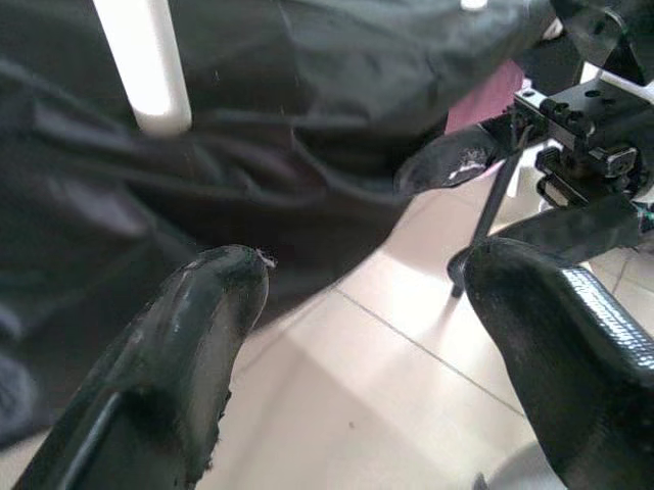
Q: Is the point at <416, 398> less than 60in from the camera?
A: yep
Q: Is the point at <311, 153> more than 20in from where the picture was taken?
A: nope
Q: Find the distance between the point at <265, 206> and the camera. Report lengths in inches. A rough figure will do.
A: 7
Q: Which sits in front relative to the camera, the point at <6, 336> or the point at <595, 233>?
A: point at <6, 336>
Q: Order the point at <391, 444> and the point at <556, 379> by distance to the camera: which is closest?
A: point at <556, 379>
